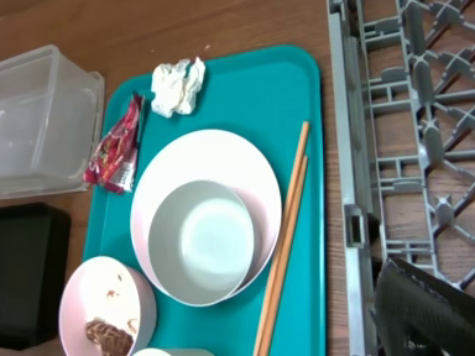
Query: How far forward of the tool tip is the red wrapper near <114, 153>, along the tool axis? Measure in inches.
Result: roughly 15.1 in
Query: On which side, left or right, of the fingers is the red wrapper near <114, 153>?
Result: left
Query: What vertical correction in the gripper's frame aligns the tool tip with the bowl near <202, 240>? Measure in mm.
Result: 220 mm down
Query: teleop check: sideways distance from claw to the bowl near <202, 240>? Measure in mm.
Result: 19 mm to the right
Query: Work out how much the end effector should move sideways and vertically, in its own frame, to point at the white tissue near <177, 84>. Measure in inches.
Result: 0.4 in to the left, then 3.1 in down
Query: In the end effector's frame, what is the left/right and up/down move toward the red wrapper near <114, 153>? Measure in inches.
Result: 3.6 in to the left, then 6.6 in down
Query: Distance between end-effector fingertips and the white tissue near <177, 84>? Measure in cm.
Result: roughly 40.6 cm
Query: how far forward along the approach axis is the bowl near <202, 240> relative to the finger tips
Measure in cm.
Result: roughly 27.9 cm
